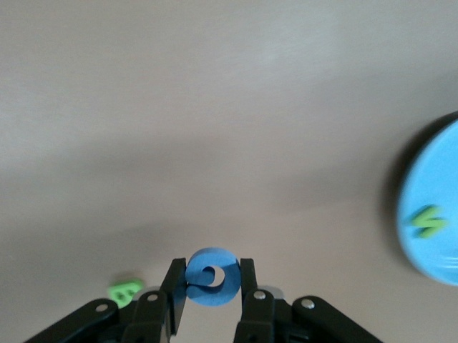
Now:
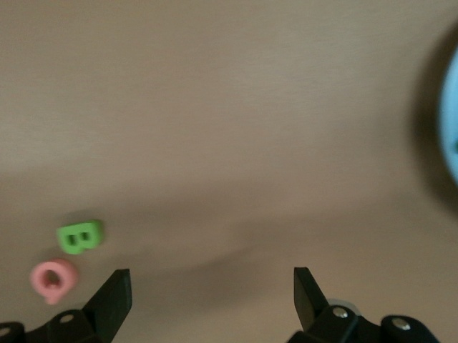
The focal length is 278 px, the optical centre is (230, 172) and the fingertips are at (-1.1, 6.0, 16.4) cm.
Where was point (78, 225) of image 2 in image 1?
[125, 284]
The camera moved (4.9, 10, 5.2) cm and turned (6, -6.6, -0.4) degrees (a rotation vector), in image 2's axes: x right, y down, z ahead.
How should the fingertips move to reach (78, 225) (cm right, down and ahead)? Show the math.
Same point in image 1: (125, 284)
Lens distortion: small
Without the rotation = (125, 284) rotated by (-6, 6.6, 0.4) degrees = (155, 314)
Parallax in y = 314 - 225 = 89 px
Pixels from centre = 314 - 172 = 142 px
Depth = (focal length · move down - pixels from centre · move ahead) / parallax = (278 · 10 - 142 · 5.2) / 89 = (2780 - 738.4) / 89 = 2041.6 / 89 = 22.9 cm
Right of the camera ≈ -12.7 cm
Down from the camera ≈ 4.4 cm
From the fingertips = (right, down, depth) - fingertips = (-12.7, 4.4, 22.9) - (-1.1, 6.0, 16.4) = (-11.6, -1.6, 6.5) cm
Between the fingers? no
